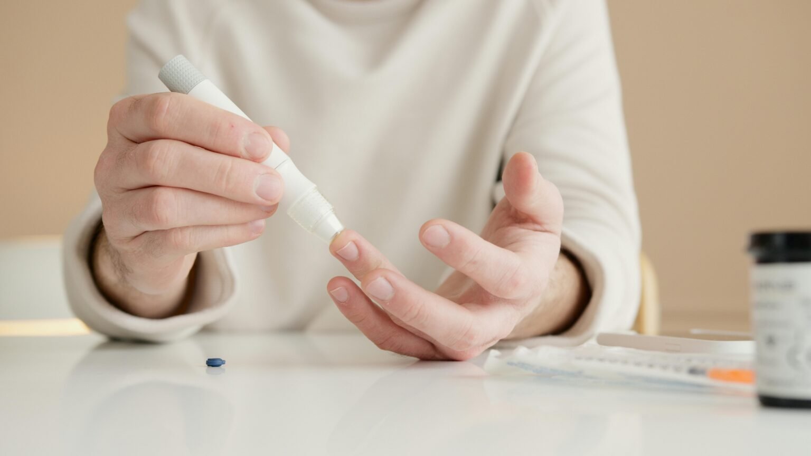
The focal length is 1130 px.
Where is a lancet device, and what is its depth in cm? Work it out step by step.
Position in the image: (294, 180)
Edges: (171, 60), (337, 234)
Apparent size = sqrt((337 - 171)^2 + (234 - 60)^2) = 240 px
True size ≈ 10.8 cm
Depth = focal length * true size / apparent size = 1130 * 10.8 / 240 = 50.9 cm
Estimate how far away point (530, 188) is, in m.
0.502
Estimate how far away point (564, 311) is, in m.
0.633
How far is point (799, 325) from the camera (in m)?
0.372
